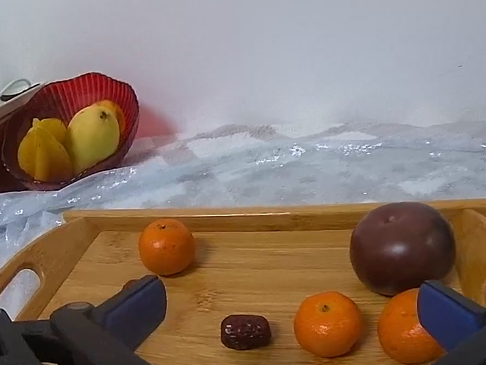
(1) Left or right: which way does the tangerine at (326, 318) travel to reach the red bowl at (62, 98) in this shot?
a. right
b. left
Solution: b
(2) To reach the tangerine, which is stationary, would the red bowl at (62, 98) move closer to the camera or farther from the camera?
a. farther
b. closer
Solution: b
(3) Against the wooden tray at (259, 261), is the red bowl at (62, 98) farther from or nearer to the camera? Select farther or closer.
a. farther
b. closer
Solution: a
